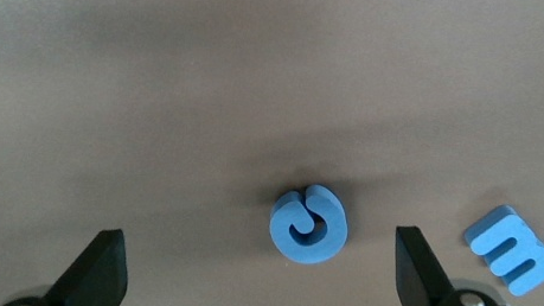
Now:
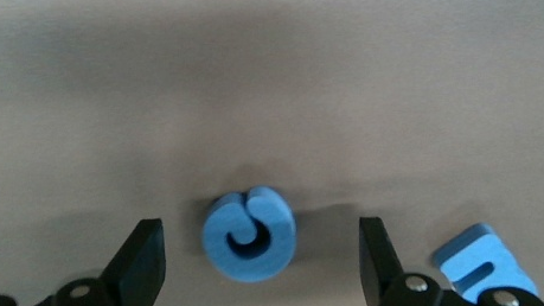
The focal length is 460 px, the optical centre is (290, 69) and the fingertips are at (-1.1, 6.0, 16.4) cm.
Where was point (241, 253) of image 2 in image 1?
[302, 240]
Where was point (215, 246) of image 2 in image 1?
[280, 236]
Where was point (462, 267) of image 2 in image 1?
[489, 242]
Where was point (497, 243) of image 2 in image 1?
[518, 221]
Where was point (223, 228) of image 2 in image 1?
[287, 221]
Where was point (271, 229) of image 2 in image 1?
[327, 219]
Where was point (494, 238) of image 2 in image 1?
[516, 218]
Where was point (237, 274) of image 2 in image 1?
[300, 258]
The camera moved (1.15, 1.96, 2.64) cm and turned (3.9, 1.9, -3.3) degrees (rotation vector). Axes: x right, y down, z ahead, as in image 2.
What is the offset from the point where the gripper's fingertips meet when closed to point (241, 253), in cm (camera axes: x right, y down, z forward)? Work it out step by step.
Same point in image 1: (302, 240)
Lens distortion: small
With the camera's turn undone = (302, 240) rotated by (-3.9, -1.9, 3.3) degrees = (276, 277)
Disparity in x = 276 - 241 = 35 px
Pixels from centre = 276 - 290 = -14 px
Depth = (focal length · move right - pixels from centre · move ahead) / disparity = (460 · 1.15 - (-14) · 2.64) / 35 = (529 - (-36.96)) / 35 = 565.96 / 35 = 16.2 cm
Right of the camera = (x - centre x) · depth / focal length = (241 - 290) · 16.2 / 460 = -1.7 cm
Down from the camera = (y - centre y) · depth / focal length = (253 - 69) · 16.2 / 460 = 6.5 cm
Offset = (right, down, depth) - fingertips = (-1.7, 6.5, 16.2) - (-1.1, 6.0, 16.4) = (-0.6, 0.5, -0.2) cm
Is that point where the fingertips would close? yes
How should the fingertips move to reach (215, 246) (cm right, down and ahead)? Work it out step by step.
Same point in image 1: (280, 236)
Lens distortion: small
With the camera's turn undone = (280, 236) rotated by (-3.9, -1.9, 3.3) degrees = (253, 271)
Disparity in x = 253 - 215 = 38 px
Pixels from centre = 253 - 290 = -37 px
Depth = (focal length · move right - pixels from centre · move ahead) / disparity = (460 · 1.15 - (-37) · 2.64) / 38 = (529 - (-97.68)) / 38 = 626.68 / 38 = 16.5 cm
Right of the camera = (x - centre x) · depth / focal length = (215 - 290) · 16.5 / 460 = -2.7 cm
Down from the camera = (y - centre y) · depth / focal length = (246 - 69) · 16.5 / 460 = 6.3 cm
Offset = (right, down, depth) - fingertips = (-2.7, 6.3, 16.5) - (-1.1, 6.0, 16.4) = (-1.6, 0.3, 0.1) cm
Is that point where the fingertips would close? yes
